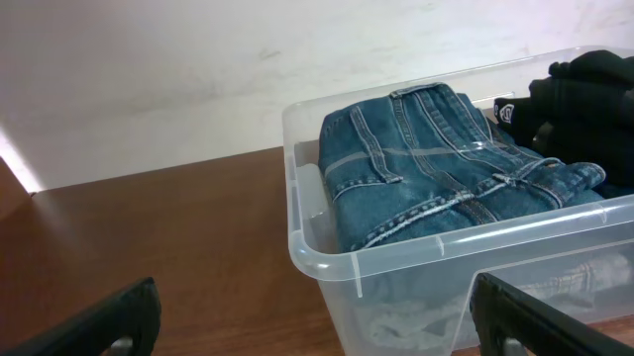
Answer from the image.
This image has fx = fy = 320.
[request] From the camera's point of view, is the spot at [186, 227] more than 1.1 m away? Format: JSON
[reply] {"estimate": false}
